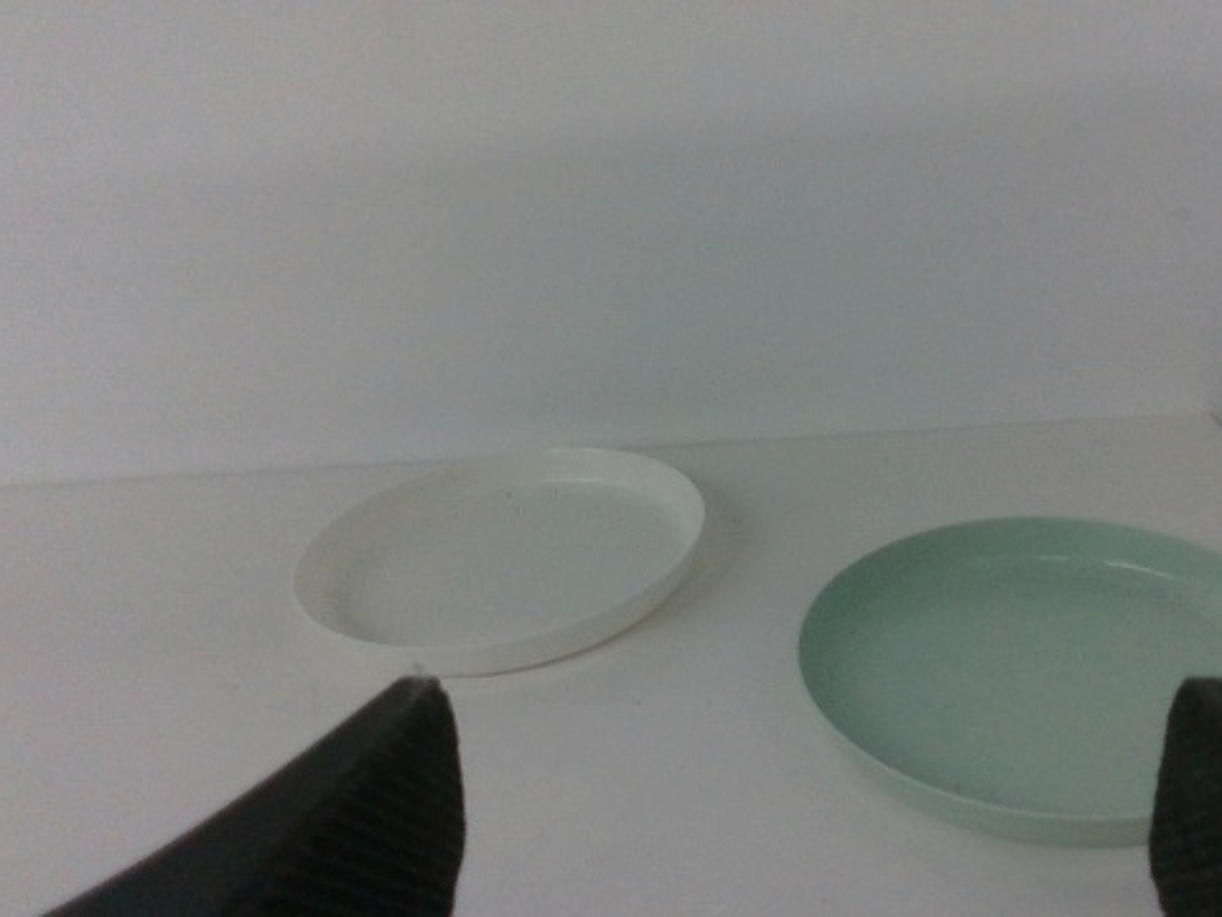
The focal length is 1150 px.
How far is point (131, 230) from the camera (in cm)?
60.7
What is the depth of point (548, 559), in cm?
54.0
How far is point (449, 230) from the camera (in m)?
0.602
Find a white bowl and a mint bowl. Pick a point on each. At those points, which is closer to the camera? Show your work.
White bowl: pixel (505, 556), depth ~ 54.7 cm
Mint bowl: pixel (1065, 663), depth ~ 43.1 cm
Comparison: 43.1 < 54.7
Closer: mint bowl
